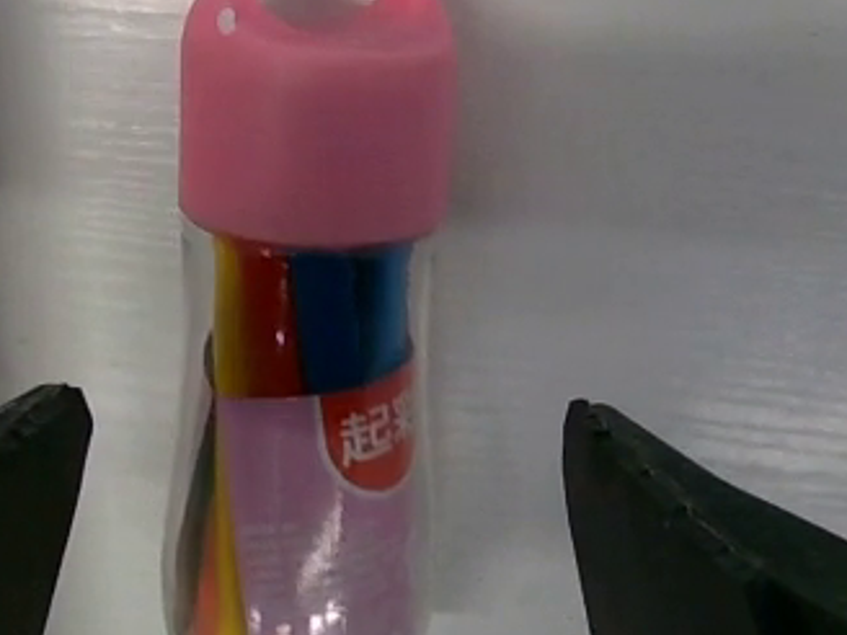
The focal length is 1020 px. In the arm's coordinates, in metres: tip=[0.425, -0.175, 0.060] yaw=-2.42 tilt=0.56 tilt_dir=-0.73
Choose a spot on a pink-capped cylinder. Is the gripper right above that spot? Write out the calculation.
Pink-capped cylinder: at (316, 89)
Going straight down, the gripper lands at: (324, 391)
Error right in the picture ~ -0.001 m
Error up in the picture ~ 0.046 m
Picture right, in the arm's axes = (cos(yaw), sin(yaw)) = (cos(-2.42), sin(-2.42)) = (-0.751, -0.661)
Picture up, in the arm's axes = (-sin(yaw), cos(yaw)) = (0.661, -0.751)
Move = error right * picture right + error up * picture up = -0.001 * (-0.751, -0.661) + 0.046 * (0.661, -0.751) = (0.031, -0.034) m
Goal = tip + move = (0.425, -0.175) + (0.031, -0.034) = (0.456, -0.209) m
Distance to move = sqrt(0.031**2 + (-0.034)**2) = 0.046 m
Lined up (within 0.02 m)? 0.046 >= 0.02, so no
